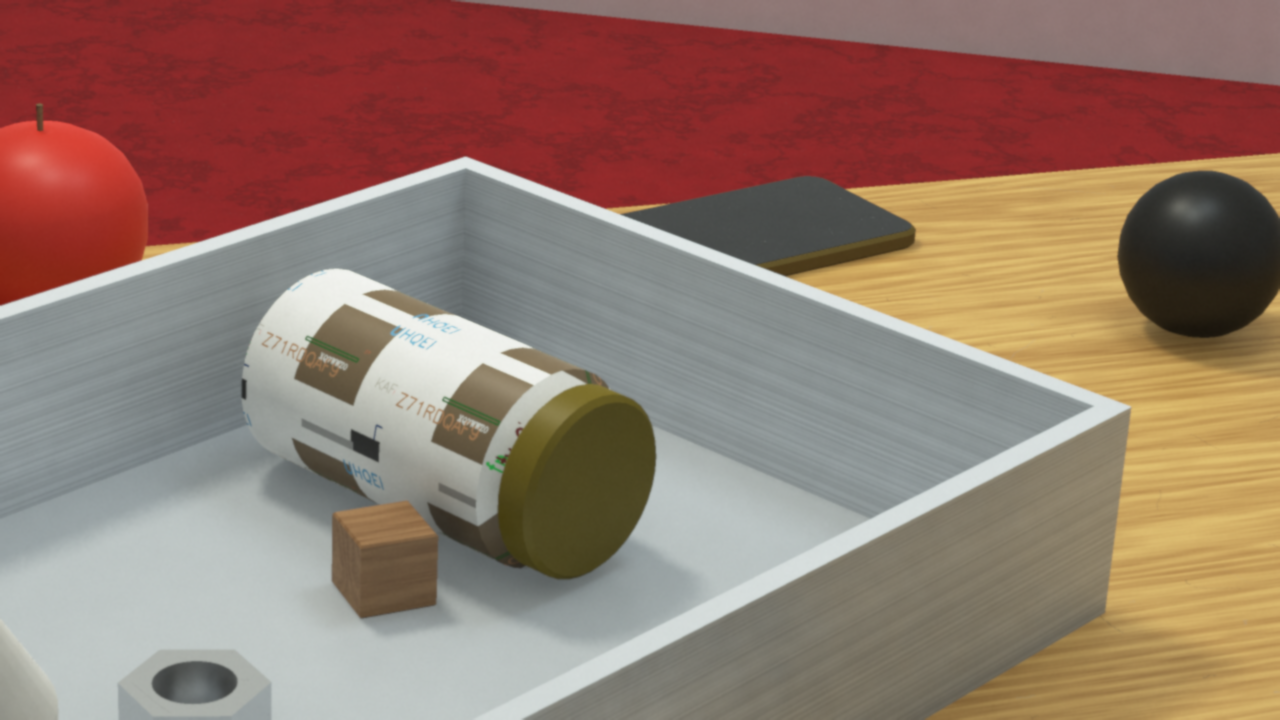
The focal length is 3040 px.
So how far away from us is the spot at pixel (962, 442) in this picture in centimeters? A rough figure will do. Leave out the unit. 101
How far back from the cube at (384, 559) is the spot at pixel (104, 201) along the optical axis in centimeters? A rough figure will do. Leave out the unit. 18
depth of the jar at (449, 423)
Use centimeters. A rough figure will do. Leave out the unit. 98
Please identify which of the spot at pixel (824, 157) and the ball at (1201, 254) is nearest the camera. ball at (1201, 254)
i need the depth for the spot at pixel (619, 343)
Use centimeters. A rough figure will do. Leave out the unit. 111
